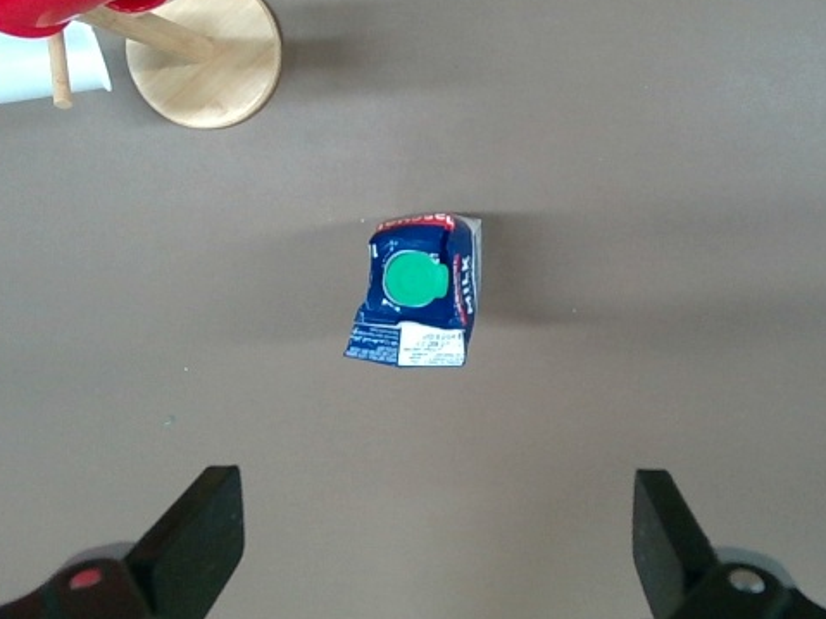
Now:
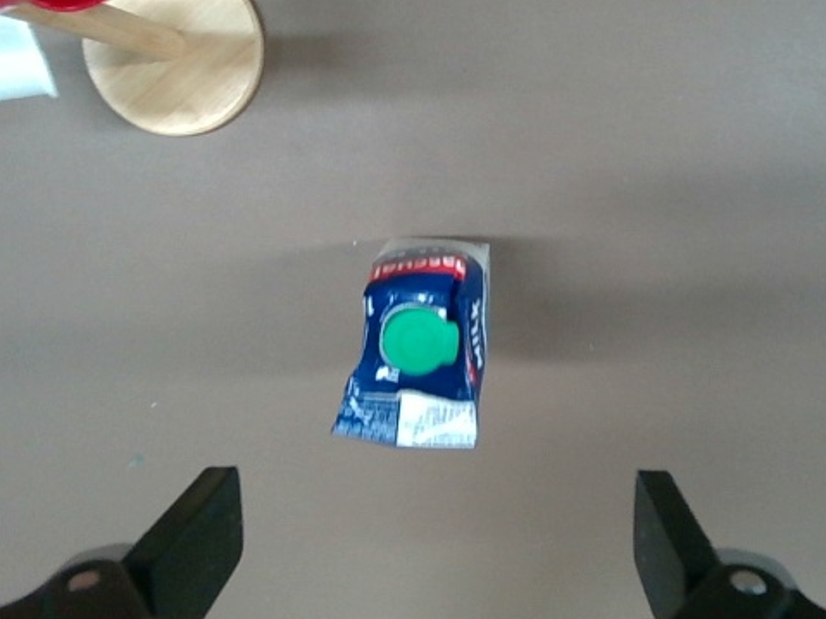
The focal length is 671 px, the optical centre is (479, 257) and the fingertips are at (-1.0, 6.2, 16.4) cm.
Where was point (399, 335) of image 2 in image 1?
[399, 274]
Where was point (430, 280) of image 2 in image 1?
[424, 230]
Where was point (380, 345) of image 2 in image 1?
[383, 284]
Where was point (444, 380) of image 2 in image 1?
[437, 311]
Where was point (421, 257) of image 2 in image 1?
[418, 215]
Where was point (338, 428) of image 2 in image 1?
[350, 351]
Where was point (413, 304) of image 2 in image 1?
[410, 249]
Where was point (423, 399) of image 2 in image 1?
[420, 328]
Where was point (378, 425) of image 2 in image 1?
[383, 348]
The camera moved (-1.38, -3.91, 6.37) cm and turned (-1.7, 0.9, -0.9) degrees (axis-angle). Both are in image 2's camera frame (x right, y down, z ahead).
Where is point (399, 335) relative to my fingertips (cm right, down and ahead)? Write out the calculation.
Match in image 1: (399, 274)
Lens distortion: small
Corrected for the turn = (399, 274) rotated by (1.7, -0.9, 0.9) degrees = (388, 253)
Parallax in y = 253 - 335 = -82 px
Pixels from centre = 253 - 257 = -4 px
Depth = (focal length * move down - pixels from centre * move ahead) / parallax = (671 * (-3.91) - (-4) * 6.37) / (-82) = (-2623.61 - (-25.48)) / (-82) = -2598.13 / (-82) = 31.7 cm
Right of the camera = (x - centre x) * depth / focal length = (399 - 479) * 31.7 / 671 = -3.8 cm
Down from the camera = (y - centre y) * depth / focal length = (335 - 257) * 31.7 / 671 = 3.7 cm
From the fingertips = (right, down, depth) - fingertips = (-3.8, 3.7, 31.7) - (-1.0, 6.2, 16.4) = (-2.8, -2.5, 15.3) cm
Would the fingertips close on that exact spot? no
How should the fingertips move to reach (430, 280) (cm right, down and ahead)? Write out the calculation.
Match in image 1: (424, 230)
Lens distortion: small
Corrected for the turn = (424, 230) rotated by (1.7, -0.9, 0.9) degrees = (414, 209)
Parallax in y = 209 - 280 = -71 px
Pixels from centre = 209 - 257 = -48 px
Depth = (focal length * move down - pixels from centre * move ahead) / parallax = (671 * (-3.91) - (-48) * 6.37) / (-71) = (-2623.61 - (-305.76)) / (-71) = -2317.85 / (-71) = 32.6 cm
Right of the camera = (x - centre x) * depth / focal length = (430 - 479) * 32.6 / 671 = -2.4 cm
Down from the camera = (y - centre y) * depth / focal length = (280 - 257) * 32.6 / 671 = 1.1 cm
From the fingertips = (right, down, depth) - fingertips = (-2.4, 1.1, 32.6) - (-1.0, 6.2, 16.4) = (-1.4, -5.1, 16.2) cm
Would the fingertips close on that exact spot? no
